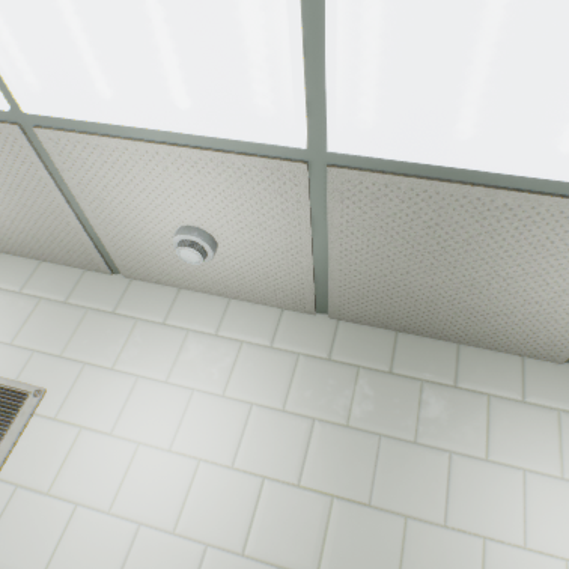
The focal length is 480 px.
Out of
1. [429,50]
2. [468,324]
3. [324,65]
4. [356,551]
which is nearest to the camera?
[429,50]

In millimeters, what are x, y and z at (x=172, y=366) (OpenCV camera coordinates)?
(-465, 337, 2035)

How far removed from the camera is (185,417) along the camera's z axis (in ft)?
6.26

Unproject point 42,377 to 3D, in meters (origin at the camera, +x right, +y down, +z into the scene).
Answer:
(-1.01, 0.38, 2.06)

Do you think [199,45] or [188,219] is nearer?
[199,45]

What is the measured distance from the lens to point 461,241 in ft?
4.87

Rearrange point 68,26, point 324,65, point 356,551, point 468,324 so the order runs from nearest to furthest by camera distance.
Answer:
point 324,65 < point 68,26 < point 356,551 < point 468,324

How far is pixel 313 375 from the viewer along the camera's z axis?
1.96 m

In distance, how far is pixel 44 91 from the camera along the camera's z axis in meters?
1.44

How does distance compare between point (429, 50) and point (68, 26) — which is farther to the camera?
point (68, 26)

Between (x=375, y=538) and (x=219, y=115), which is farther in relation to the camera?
(x=375, y=538)

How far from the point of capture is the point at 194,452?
1832mm

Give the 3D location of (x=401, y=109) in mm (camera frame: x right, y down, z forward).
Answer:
(288, -433, 1160)

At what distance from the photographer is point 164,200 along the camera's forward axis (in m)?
1.73

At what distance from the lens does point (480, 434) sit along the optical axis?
178 centimetres

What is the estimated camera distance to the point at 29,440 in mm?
1910

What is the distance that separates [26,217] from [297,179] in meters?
1.32

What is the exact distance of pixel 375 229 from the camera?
1.55 m

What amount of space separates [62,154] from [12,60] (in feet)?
1.15

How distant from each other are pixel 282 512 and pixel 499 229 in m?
1.18

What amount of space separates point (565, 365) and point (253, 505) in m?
1.31

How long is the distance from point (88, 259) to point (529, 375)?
197cm

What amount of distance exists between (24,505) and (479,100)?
1961mm
